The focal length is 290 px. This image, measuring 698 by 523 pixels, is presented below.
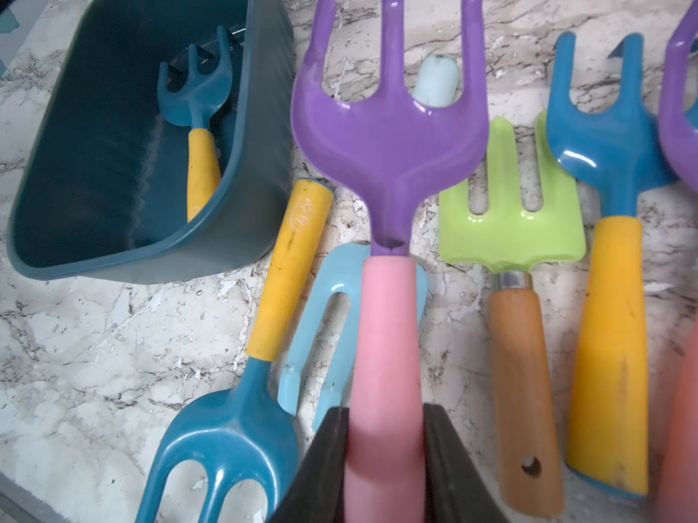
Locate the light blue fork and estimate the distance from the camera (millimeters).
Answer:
(306, 318), 163 millimeters

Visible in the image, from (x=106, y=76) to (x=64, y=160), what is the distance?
0.07 m

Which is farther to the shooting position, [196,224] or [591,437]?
[196,224]

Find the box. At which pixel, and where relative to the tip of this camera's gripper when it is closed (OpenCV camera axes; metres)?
(246, 214), offset (-0.063, -0.073, 0.065)

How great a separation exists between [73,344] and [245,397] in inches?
7.20

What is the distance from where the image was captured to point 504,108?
0.17 metres

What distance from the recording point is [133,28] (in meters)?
0.26

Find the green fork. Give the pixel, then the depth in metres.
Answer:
(512, 234), 0.145 metres

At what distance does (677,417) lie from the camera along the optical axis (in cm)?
10.0

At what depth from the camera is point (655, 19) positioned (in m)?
0.15

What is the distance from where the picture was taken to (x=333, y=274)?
16.5 cm

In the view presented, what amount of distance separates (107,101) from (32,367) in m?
0.20

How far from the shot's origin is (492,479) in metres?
0.13

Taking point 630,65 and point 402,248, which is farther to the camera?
point 630,65

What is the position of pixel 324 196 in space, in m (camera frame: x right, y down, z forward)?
(-0.014, -0.036, 0.177)

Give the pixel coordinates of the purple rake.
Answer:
(390, 135)

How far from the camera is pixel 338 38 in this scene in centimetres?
24.2

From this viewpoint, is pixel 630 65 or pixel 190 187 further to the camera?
pixel 190 187

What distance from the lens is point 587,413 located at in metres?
0.11

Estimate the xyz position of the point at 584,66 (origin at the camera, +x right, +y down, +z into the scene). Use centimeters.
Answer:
(14.2, -10.9, 16.2)

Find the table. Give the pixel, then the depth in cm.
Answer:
(70, 361), 24.3 cm

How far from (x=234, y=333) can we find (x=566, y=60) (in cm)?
24.1
